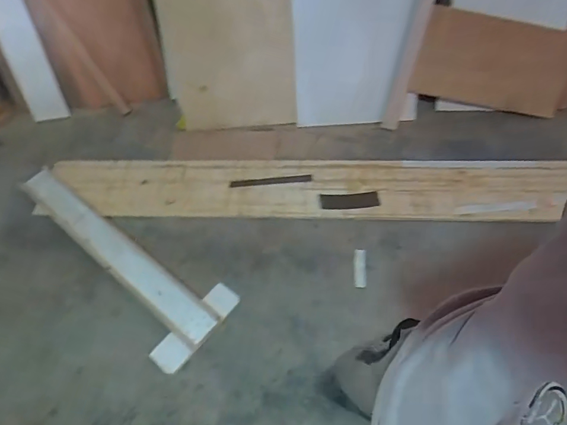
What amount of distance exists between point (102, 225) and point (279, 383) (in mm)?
975

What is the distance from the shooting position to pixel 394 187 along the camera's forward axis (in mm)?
1861

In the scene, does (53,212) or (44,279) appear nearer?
(44,279)

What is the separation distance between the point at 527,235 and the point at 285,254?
1.01 m

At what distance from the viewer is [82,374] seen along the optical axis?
1451 millimetres

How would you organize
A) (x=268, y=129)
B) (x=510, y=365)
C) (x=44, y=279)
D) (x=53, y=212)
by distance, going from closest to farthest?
(x=510, y=365), (x=44, y=279), (x=53, y=212), (x=268, y=129)

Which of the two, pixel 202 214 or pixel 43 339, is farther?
pixel 202 214

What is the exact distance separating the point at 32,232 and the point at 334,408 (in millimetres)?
1438

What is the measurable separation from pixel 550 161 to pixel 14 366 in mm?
2402

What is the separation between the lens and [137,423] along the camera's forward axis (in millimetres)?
1365

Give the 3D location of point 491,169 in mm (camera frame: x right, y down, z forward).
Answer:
(982, -203, 1945)

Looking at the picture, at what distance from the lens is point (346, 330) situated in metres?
1.51

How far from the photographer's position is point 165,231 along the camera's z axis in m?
1.71

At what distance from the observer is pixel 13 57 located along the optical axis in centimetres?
217.4

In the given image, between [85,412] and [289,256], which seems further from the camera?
[289,256]

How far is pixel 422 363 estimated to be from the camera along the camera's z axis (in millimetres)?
384

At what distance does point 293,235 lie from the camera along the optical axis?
1732 millimetres

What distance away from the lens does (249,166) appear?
192.0cm

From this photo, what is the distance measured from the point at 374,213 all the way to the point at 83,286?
4.014ft

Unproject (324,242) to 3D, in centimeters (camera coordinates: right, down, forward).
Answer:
(17.0, 12.5, 172.6)

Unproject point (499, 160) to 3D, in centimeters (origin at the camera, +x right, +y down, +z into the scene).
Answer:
(102.9, -24.7, 196.6)

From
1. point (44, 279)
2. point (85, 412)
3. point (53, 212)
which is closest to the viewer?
point (85, 412)

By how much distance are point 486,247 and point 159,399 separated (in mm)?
1402
